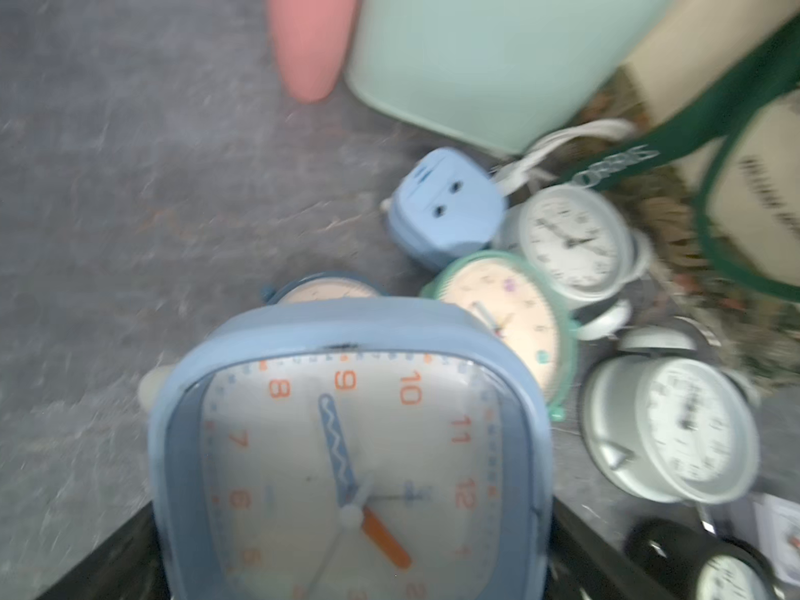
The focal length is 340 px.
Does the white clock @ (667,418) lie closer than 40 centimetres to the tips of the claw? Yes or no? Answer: Yes
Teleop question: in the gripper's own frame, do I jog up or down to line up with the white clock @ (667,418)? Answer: Down
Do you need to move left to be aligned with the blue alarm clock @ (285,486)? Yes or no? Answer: Yes
